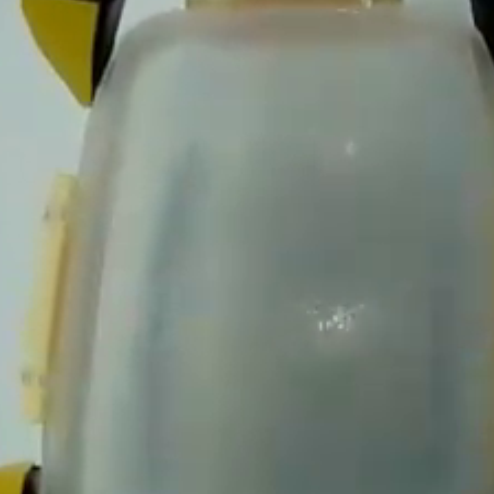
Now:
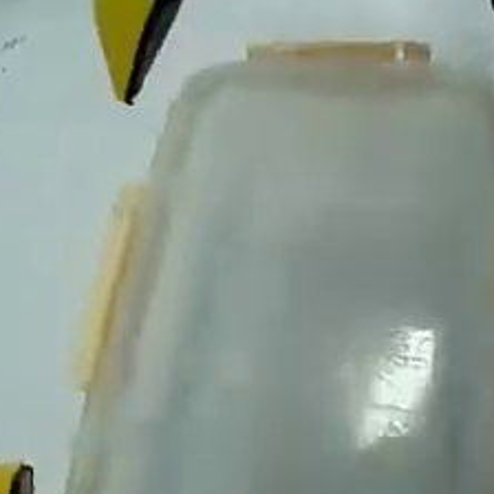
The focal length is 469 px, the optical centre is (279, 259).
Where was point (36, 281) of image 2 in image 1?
out of view
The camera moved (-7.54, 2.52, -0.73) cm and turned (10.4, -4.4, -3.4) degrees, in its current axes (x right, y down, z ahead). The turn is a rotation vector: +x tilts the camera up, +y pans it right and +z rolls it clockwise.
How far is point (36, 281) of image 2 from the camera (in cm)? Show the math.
Match in image 1: out of view, so can't triangulate
Estimated depth ~ 21.6 cm
